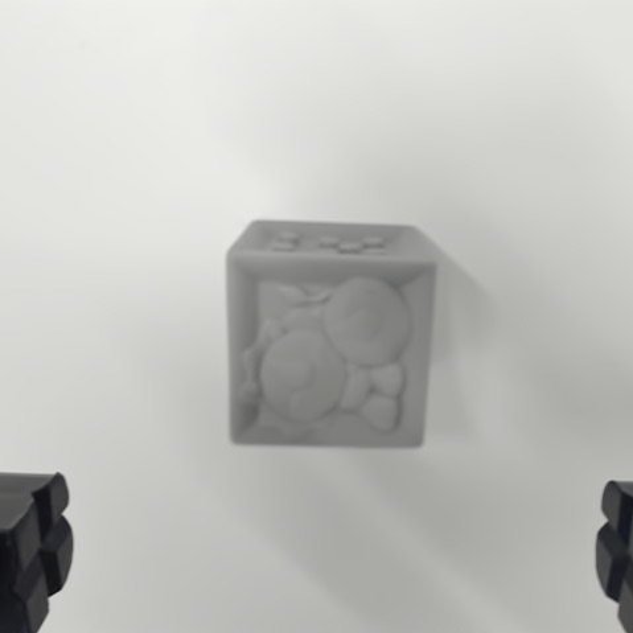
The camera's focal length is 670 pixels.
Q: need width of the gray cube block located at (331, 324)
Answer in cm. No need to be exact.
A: 5 cm
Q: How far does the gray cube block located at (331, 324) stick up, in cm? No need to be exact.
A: 5 cm
